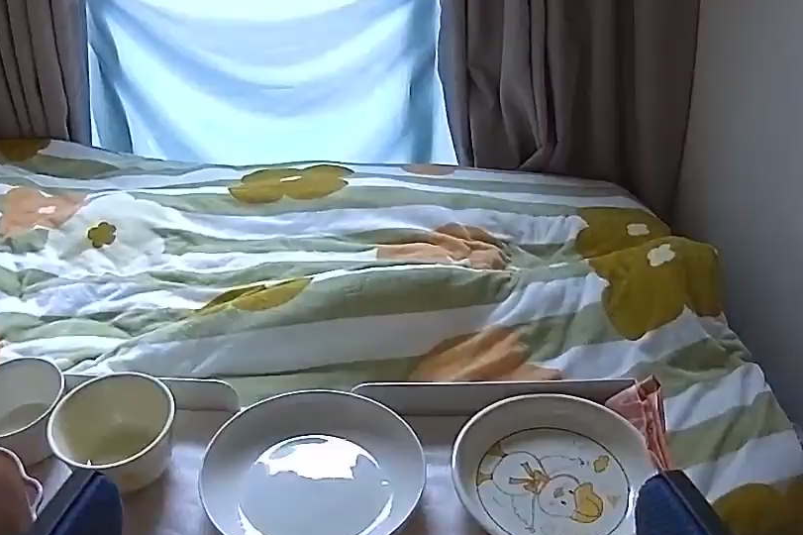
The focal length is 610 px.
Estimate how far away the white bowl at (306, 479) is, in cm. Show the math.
Actual size ~ 18.4 cm
Edge pixels: (199, 485), (424, 472)
Size in the image = sqrt((424 - 199)**2 + (485 - 472)**2) = 225 px
Depth = focal length * actual size / size in the image = 610 * 18.4 / 225 = 49.9 cm
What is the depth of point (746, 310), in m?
1.075
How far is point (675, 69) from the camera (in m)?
1.257
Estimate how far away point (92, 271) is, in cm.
108.1
